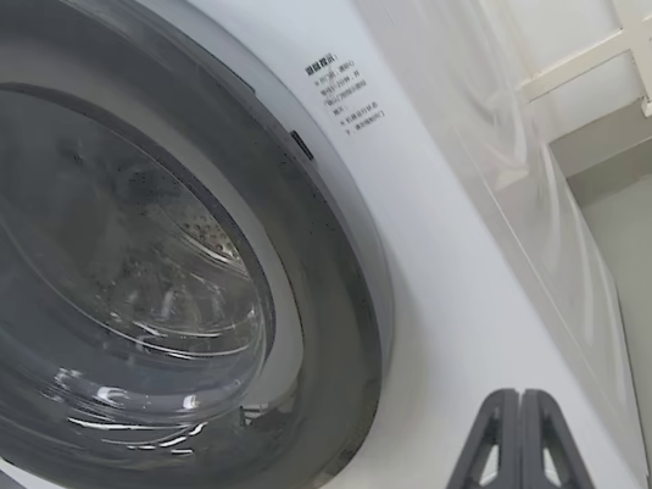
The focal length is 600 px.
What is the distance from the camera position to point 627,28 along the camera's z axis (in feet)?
3.45

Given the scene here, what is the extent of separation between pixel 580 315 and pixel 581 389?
10.3cm

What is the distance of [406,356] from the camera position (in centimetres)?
47.9

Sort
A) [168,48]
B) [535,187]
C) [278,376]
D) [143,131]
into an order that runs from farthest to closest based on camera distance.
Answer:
[535,187]
[278,376]
[143,131]
[168,48]

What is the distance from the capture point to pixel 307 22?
380mm

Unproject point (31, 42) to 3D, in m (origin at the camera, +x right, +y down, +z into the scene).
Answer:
(-0.163, -0.114, 0.414)

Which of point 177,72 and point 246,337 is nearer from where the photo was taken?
point 177,72

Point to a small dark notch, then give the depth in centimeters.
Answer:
[301, 145], 38.3 centimeters

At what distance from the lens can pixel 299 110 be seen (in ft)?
1.32

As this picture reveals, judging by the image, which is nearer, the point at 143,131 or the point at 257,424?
the point at 143,131

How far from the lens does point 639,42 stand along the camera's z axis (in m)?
1.05

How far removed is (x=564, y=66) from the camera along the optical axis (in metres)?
1.10

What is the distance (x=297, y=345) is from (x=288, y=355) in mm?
19

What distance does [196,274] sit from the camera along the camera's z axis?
21.94 inches

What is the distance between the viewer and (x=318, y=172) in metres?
0.39

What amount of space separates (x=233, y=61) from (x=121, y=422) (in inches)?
14.59

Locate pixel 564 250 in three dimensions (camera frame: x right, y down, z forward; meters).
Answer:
(0.238, 0.004, 0.582)

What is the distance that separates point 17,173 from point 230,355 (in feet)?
0.70
